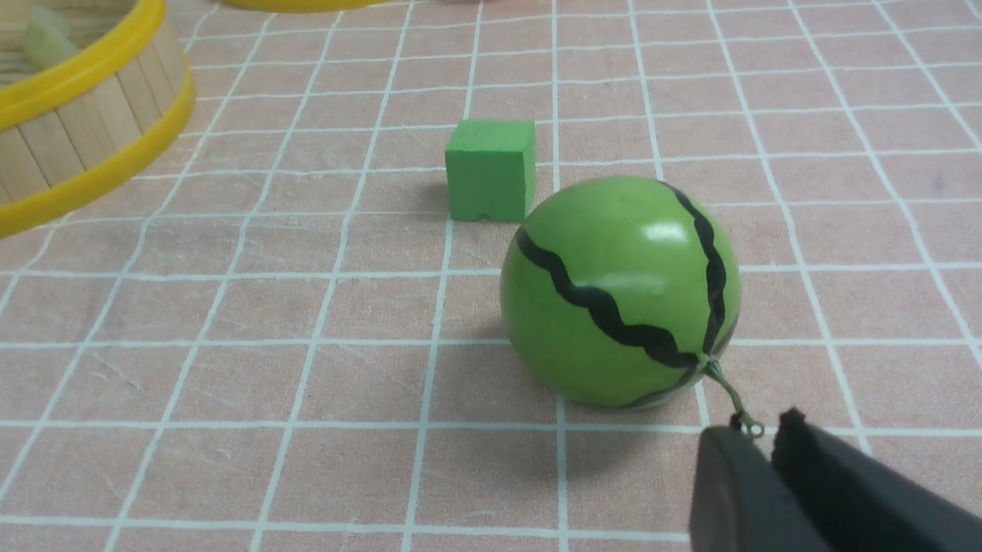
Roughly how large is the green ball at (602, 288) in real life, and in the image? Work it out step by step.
Actual size ≈ 7.6 cm
Endpoints: (501, 275), (740, 307)
Apparent size = √((740 − 501)² + (307 − 275)²) = 241 px
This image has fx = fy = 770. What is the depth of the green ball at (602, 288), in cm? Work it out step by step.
Depth = focal length × actual size ÷ apparent size = 770 × 7.6 ÷ 241 = 24.3 cm
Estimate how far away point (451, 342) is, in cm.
30.6
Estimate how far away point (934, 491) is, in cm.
24.2
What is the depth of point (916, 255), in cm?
31.7
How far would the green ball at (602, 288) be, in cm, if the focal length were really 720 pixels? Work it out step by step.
Depth = focal length × actual size ÷ apparent size = 720 × 7.6 ÷ 241 = 22.7 cm
